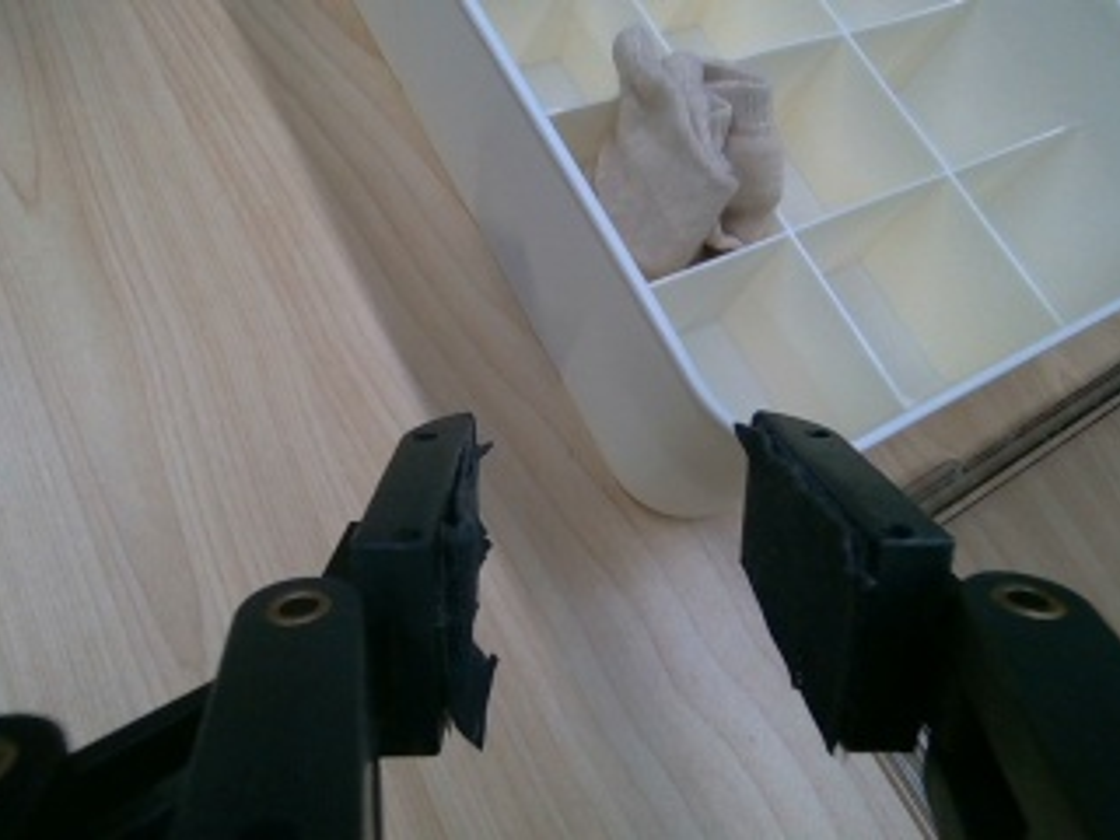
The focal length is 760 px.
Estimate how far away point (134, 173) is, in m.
0.229
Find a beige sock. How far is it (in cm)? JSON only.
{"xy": [666, 180], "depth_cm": 19.4}
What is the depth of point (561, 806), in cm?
19.0
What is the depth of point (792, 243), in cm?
20.7
